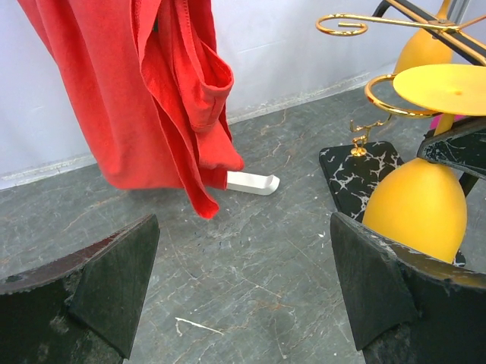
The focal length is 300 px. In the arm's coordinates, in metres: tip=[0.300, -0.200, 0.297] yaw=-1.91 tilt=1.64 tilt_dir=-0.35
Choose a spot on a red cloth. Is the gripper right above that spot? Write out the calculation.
Red cloth: pixel (175, 73)
Going straight down, the gripper lands at: (260, 360)
Error right in the picture: about -0.059 m
Error up in the picture: about 0.159 m
Picture right, in the arm's axes = (cos(yaw), sin(yaw)) = (cos(-1.91), sin(-1.91)) = (-0.333, -0.943)
Picture up, in the arm's axes = (-sin(yaw), cos(yaw)) = (0.943, -0.333)
Move = error right * picture right + error up * picture up = -0.059 * (-0.333, -0.943) + 0.159 * (0.943, -0.333) = (0.170, 0.003) m
New position = tip + move = (0.300, -0.200) + (0.170, 0.003) = (0.470, -0.197) m
Length of the move = sqrt(0.170^2 + 0.003^2) = 0.170 m
Lined up (within 0.02 m)? 0.170 >= 0.02, so no
